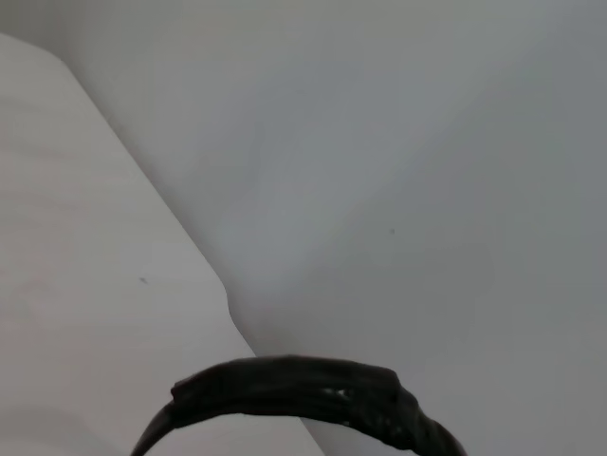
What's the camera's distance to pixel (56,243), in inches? 16.0 in.
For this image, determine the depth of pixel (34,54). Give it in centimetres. 63.6 cm.
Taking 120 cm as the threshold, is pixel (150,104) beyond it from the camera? No.
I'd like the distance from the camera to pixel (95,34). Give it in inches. 25.4 in.
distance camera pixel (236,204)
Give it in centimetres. 53.5 cm.
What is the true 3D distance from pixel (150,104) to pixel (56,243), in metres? 0.236 m.
